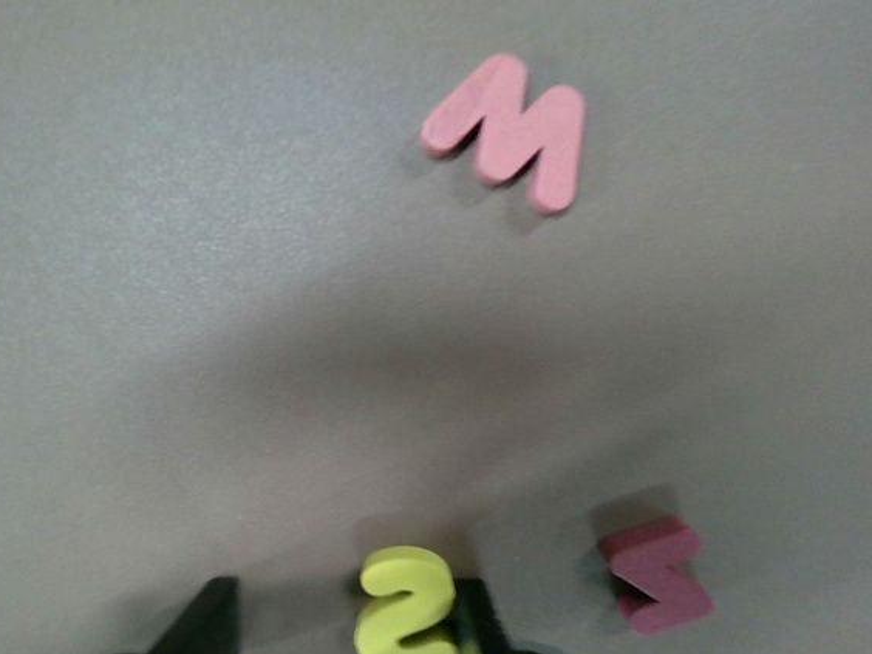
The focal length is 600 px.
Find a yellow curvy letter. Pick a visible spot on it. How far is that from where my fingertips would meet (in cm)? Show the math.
Where the fingertips would meet: pixel (344, 604), depth: about 16.4 cm
Yellow curvy letter: pixel (399, 640), depth: about 14.8 cm
Forward = object depth - fingertip depth = 14.8 - 16.4 = -1.6 cm
Right of the fingertips: about 1.5 cm
Down from the fingertips: about 0.3 cm
Total distance = sqrt(forward^2 + right^2 + down^2) = sqrt((-1.6)^2 + 1.5^2 + 0.3^2) = 2.2 cm
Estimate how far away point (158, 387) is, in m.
0.141
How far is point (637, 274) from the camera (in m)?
0.138
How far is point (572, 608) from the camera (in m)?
0.151
